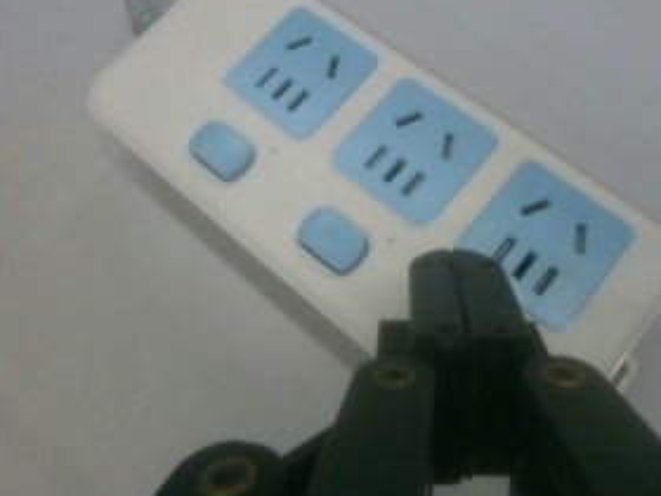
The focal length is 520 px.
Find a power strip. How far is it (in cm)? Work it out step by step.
Pixel: (348, 166)
Edges: (139, 38), (625, 362)
Size in pixels = sqrt((625 - 139)^2 + (362 - 38)^2) = 584 px
Actual size ≈ 16.4 cm
Depth = focal length * actual size / size in pixels = 520 * 16.4 / 584 = 14.6 cm
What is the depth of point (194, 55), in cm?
15.1
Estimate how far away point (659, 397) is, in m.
0.144
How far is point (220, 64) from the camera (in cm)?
15.0
